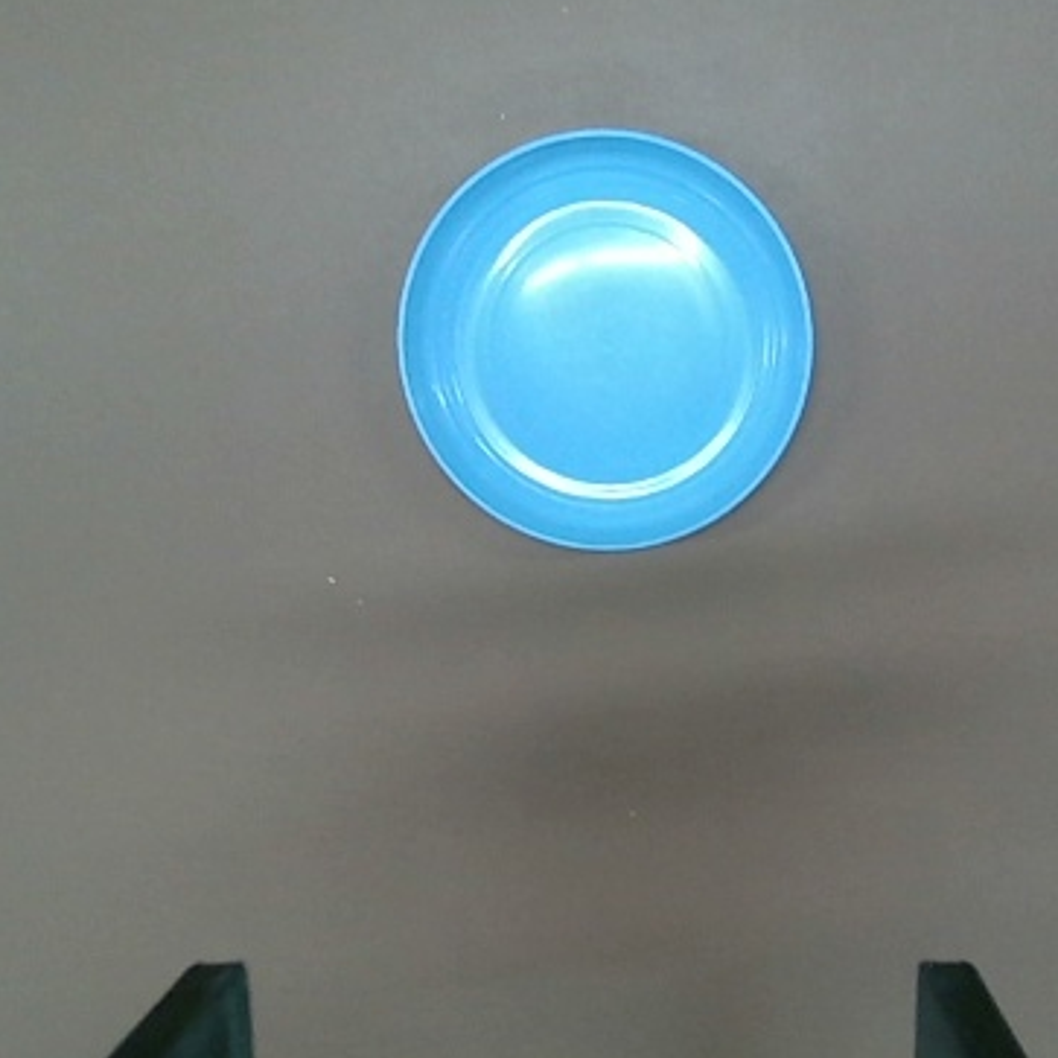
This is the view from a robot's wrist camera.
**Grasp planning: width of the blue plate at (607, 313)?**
19.7 centimeters

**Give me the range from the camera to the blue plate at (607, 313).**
55.1 centimeters

